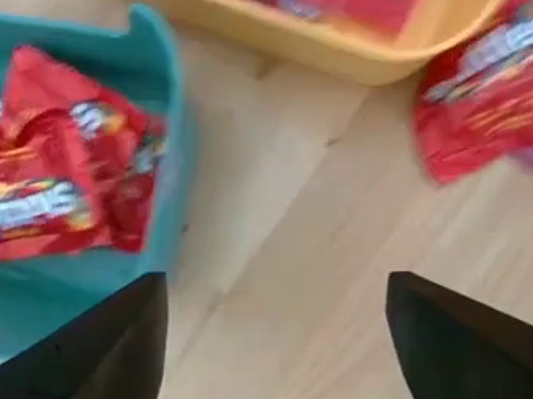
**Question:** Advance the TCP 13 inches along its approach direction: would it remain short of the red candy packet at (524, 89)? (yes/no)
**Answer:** no

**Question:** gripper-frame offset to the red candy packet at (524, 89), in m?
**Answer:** right 0.118 meters; up 0.029 meters; forward 0.133 meters

